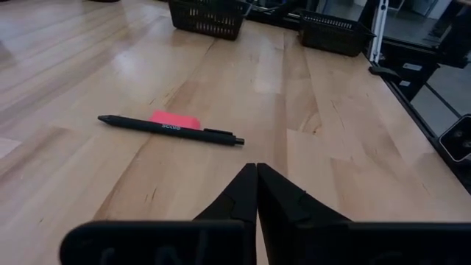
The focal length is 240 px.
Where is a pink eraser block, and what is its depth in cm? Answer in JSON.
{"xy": [187, 121], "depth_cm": 25.0}
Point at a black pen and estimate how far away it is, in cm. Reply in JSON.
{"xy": [216, 136], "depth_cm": 24.1}
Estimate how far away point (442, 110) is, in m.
2.298
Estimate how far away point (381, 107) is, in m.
0.364
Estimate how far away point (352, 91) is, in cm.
39.0
